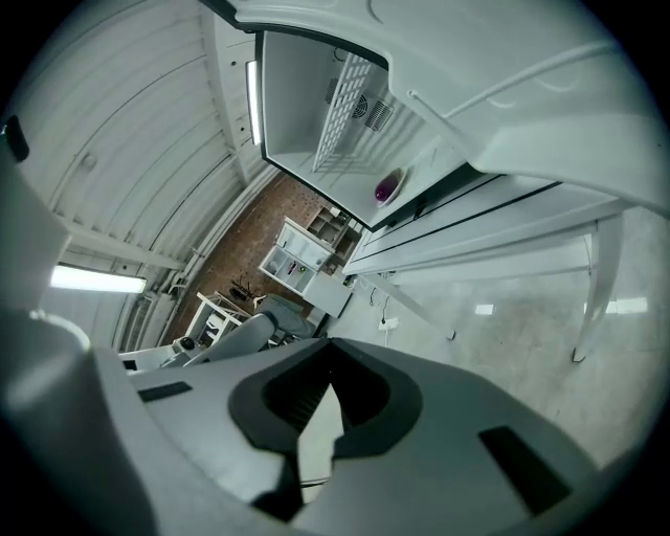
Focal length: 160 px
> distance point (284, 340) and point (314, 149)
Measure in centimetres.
253.9 centimetres
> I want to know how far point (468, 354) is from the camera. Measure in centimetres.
63.4 centimetres
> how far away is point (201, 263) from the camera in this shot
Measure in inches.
91.4 inches
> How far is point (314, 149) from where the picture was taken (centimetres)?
48.4 centimetres
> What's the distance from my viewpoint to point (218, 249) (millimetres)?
2609 millimetres
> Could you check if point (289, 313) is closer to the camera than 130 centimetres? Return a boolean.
false
